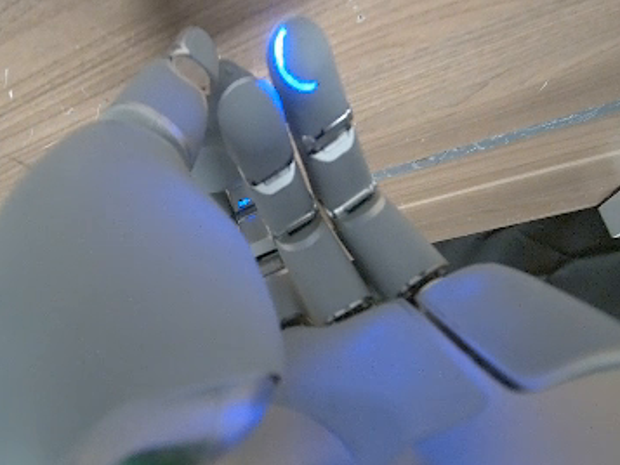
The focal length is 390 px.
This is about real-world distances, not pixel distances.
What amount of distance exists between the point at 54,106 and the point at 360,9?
197 mm

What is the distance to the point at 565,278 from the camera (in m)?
0.629

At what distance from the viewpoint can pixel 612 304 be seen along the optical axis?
1.999 ft

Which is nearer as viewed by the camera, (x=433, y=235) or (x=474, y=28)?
(x=474, y=28)

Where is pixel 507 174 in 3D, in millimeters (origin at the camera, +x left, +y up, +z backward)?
(-208, 58, -469)

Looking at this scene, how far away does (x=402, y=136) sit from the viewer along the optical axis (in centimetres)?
35.2

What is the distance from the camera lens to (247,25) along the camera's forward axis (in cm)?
21.4

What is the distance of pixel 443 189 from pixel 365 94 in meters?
0.217

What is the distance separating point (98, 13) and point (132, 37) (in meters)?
0.021

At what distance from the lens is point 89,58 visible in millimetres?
204

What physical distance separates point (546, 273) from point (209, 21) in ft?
1.987

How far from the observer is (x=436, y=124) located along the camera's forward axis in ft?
1.145

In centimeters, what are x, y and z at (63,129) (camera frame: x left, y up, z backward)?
(17.4, 6.8, -24.6)

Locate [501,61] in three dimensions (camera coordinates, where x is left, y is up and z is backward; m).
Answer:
(-0.126, 0.107, -0.295)

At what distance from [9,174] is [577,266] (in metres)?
0.715

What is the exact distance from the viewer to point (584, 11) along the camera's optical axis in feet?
0.890

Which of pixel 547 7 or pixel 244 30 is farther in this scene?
pixel 547 7

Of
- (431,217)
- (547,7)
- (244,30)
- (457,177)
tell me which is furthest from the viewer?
(431,217)

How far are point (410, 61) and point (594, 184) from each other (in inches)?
15.39

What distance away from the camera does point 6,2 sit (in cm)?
16.4

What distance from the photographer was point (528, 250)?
65.2 centimetres

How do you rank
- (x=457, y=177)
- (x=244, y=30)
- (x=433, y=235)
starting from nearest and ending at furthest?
1. (x=244, y=30)
2. (x=457, y=177)
3. (x=433, y=235)

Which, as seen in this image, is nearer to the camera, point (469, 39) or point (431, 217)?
point (469, 39)
